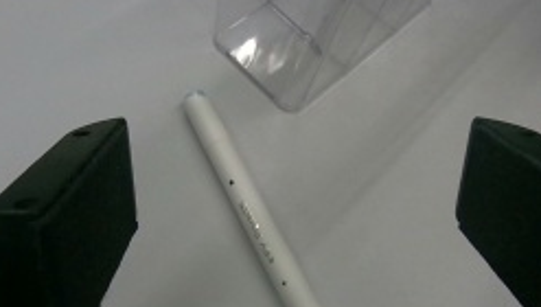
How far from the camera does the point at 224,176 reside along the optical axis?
20.7 cm

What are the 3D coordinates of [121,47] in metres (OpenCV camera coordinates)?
(-0.074, -0.053, 0.237)

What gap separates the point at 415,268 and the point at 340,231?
0.04m

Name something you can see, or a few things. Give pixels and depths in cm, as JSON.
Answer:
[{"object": "organizer", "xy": [327, 5], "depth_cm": 17.3}, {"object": "pen", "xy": [272, 248], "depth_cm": 19.5}]

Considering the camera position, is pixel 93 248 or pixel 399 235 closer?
pixel 93 248

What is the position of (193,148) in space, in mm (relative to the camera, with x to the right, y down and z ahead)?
(-35, -2, 220)

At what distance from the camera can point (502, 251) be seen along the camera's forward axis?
95 millimetres

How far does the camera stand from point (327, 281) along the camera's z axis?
203 mm

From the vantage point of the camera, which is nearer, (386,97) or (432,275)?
(432,275)

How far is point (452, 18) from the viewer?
0.927 feet

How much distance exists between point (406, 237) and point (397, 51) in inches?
4.19

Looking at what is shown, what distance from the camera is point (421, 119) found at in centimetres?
24.7

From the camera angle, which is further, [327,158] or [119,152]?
[327,158]

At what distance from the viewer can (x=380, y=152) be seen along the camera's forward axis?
0.23 metres

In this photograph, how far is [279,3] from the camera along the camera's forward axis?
0.627 ft

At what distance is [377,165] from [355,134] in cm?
1.9

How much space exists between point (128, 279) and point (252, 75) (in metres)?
0.11

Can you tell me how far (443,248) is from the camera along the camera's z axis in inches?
8.60
